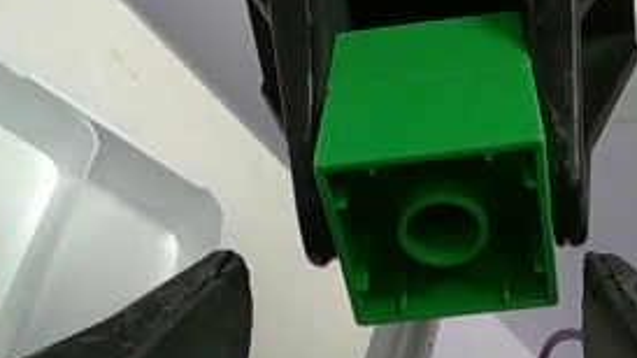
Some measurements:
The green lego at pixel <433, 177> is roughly 3 cm across.
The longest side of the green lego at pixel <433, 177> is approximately 5 cm.
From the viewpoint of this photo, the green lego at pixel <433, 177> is 13 cm away.
